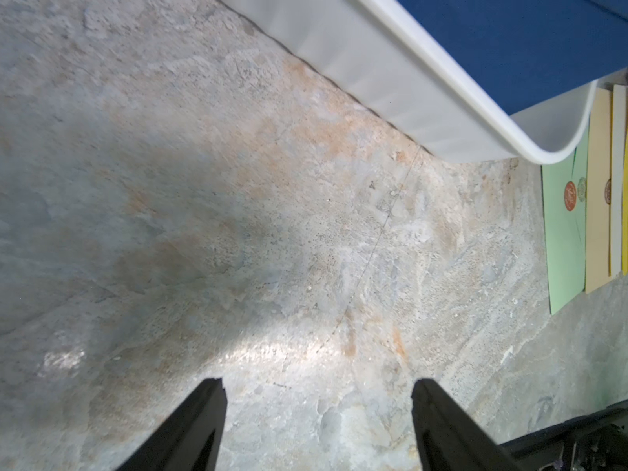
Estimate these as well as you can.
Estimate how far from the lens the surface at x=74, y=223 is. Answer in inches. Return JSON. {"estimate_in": 4.2}
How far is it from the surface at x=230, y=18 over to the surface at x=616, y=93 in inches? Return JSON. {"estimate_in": 16.9}
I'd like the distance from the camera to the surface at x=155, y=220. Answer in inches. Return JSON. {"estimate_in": 4.7}
